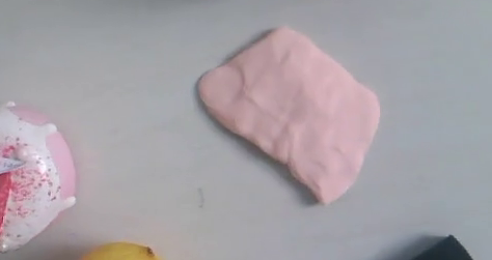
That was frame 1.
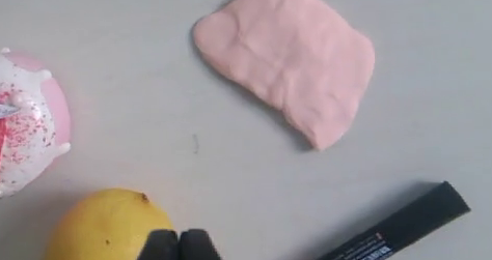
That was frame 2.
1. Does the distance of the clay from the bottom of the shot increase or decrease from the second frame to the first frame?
Decrease
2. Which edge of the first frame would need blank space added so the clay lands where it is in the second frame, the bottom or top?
Bottom
